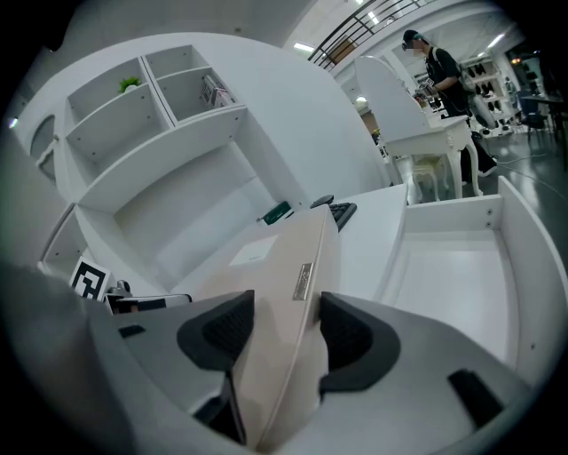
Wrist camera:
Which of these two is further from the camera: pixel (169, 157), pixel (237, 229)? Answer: Pixel (237, 229).
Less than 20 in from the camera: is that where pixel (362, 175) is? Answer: No.
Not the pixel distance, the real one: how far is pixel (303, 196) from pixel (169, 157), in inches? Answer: Approximately 22.6 in.
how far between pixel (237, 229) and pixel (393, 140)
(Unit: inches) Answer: Approximately 66.9 in.
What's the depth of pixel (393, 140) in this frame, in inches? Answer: Approximately 41.1 in.
